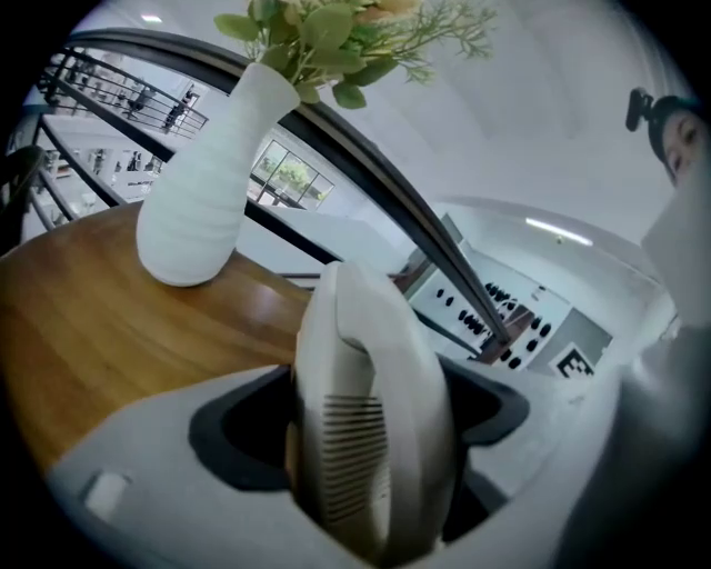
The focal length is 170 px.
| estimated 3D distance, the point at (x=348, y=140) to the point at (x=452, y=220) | 173 inches. |
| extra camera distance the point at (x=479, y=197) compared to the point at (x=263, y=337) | 68 inches. |
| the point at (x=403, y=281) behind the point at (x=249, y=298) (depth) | 98 inches. |
